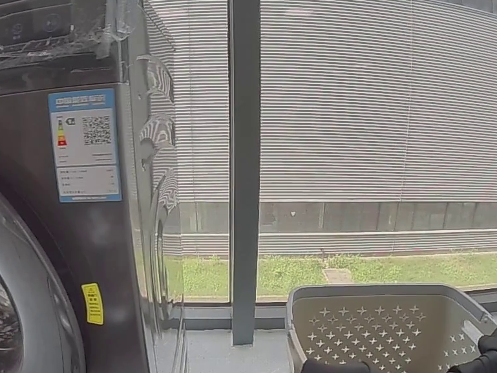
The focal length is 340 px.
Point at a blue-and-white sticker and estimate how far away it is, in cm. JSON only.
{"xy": [82, 117], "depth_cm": 29.5}
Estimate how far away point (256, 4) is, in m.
0.689
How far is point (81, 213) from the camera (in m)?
0.327
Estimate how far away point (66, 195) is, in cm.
32.1
